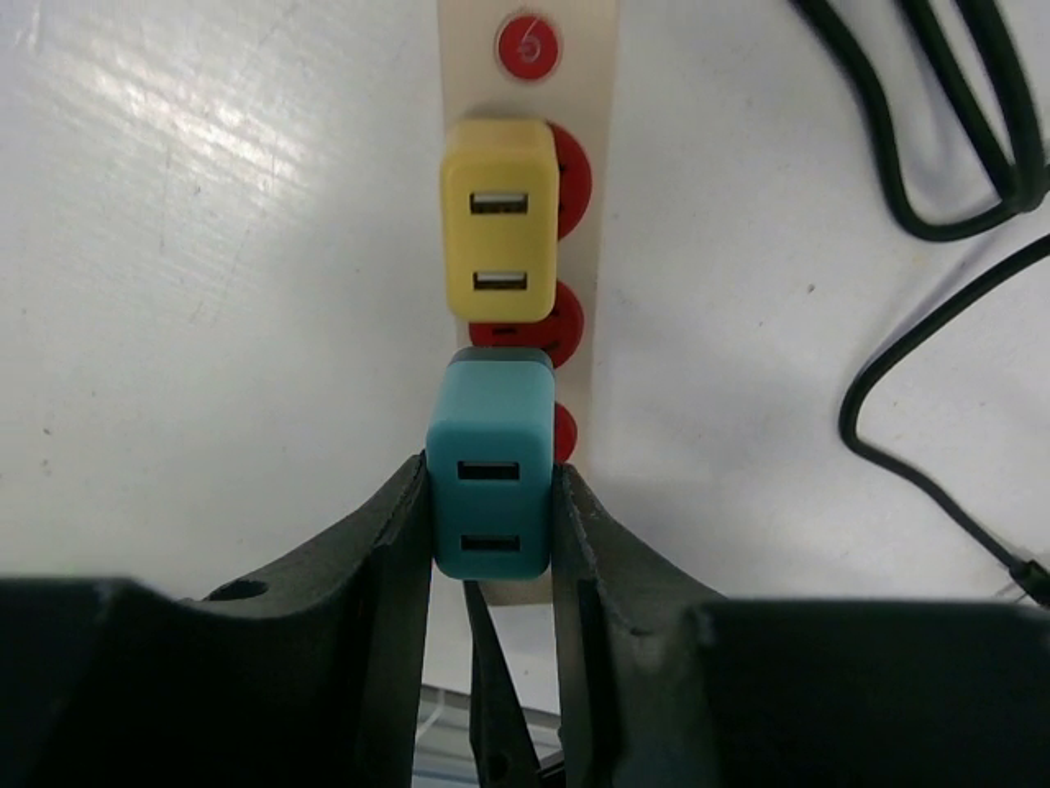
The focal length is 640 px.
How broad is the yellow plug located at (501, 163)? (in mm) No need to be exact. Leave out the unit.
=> 24
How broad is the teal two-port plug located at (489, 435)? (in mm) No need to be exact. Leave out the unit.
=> 26
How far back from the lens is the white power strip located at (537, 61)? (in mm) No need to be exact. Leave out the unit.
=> 159
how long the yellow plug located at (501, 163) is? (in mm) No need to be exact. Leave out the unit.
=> 45
